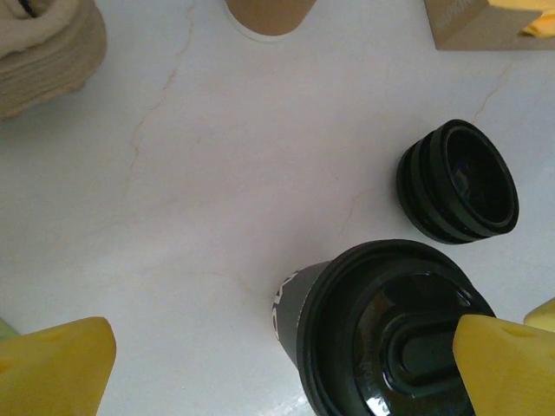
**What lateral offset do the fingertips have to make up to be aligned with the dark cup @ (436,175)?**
My estimate is 10.4 centimetres to the right.

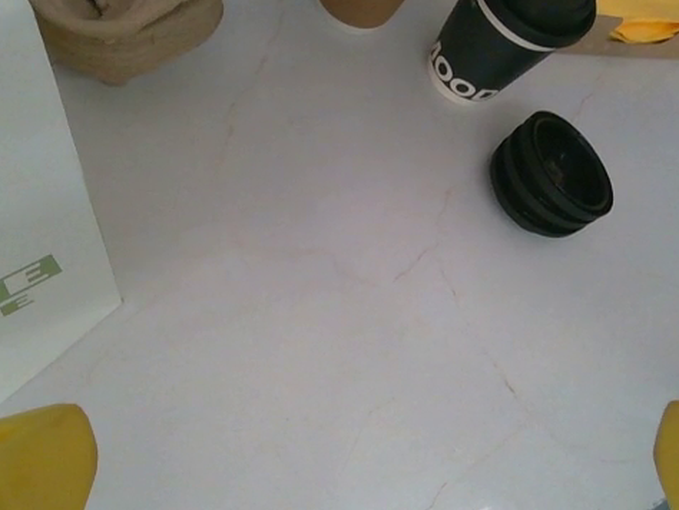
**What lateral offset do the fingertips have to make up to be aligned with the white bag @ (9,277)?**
My estimate is 11.8 centimetres to the left.

